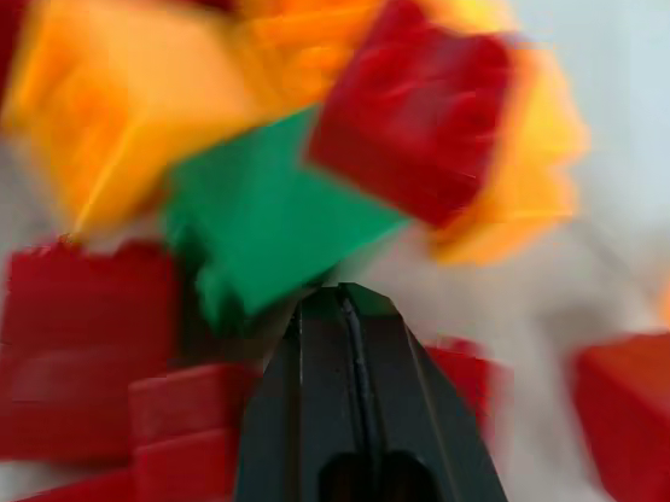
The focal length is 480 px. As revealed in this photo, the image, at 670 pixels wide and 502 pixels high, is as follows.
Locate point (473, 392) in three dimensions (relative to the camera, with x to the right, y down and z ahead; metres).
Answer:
(0.027, 0.027, 0.092)

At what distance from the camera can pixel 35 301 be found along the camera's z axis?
8.4 cm

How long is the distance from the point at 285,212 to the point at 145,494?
53 mm

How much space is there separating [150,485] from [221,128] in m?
0.065

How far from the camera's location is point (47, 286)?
0.086 metres

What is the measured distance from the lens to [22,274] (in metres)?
0.085

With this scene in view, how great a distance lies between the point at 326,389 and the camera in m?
0.063

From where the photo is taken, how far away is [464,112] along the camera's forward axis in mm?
82

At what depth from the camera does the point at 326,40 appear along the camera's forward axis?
117 millimetres

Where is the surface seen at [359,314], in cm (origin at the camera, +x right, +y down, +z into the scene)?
(0.4, 1.0, 7.6)

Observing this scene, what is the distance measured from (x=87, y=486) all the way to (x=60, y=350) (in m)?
0.024

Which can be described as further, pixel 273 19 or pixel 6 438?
pixel 273 19

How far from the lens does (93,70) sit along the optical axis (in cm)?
8.4

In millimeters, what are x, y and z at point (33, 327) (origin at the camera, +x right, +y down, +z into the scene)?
(-54, 14, 82)

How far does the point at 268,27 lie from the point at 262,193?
4.8cm

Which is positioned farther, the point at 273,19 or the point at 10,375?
the point at 273,19

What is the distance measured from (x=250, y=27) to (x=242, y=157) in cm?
4.2

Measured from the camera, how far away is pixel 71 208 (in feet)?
0.302

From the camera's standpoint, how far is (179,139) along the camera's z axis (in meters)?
0.088

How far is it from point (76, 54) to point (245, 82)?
1.34 inches
